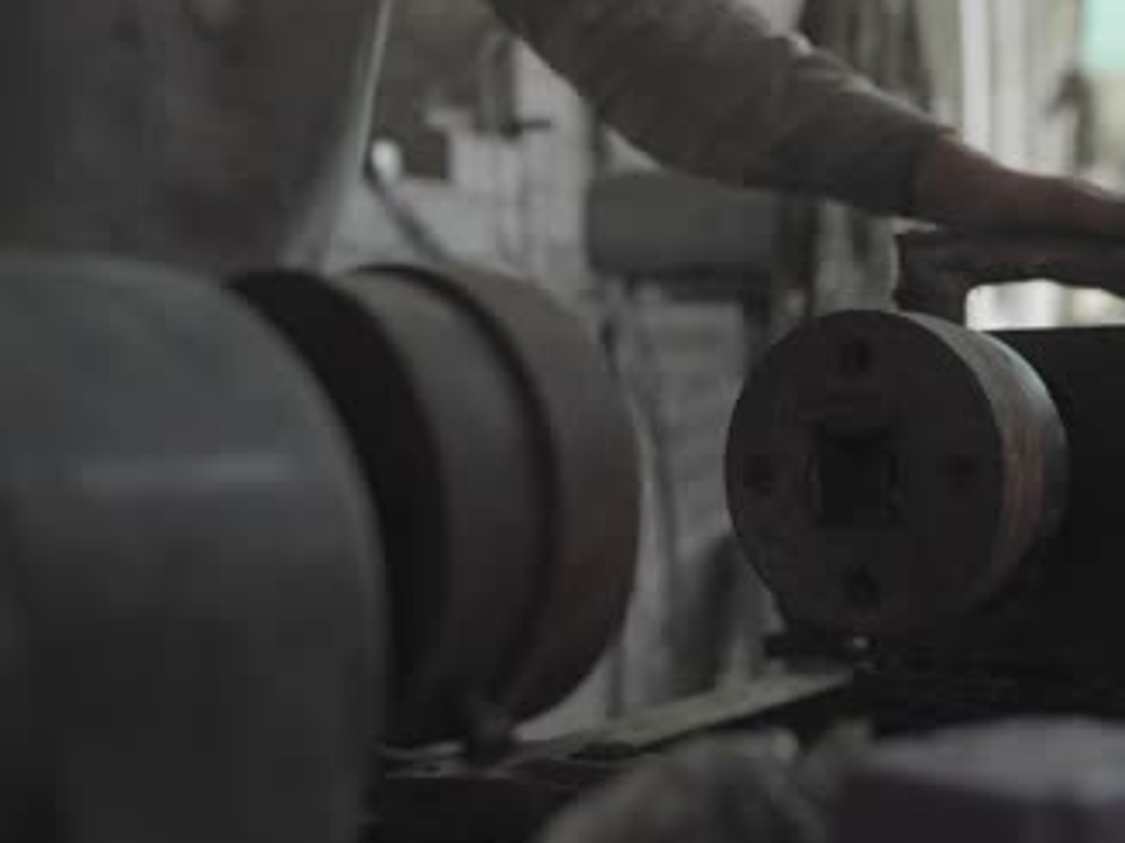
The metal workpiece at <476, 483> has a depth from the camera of 119.2cm.
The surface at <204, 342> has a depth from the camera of 106.1cm.
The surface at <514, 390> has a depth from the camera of 123.2cm.
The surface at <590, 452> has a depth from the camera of 124.3cm.
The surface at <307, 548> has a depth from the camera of 104.7cm.
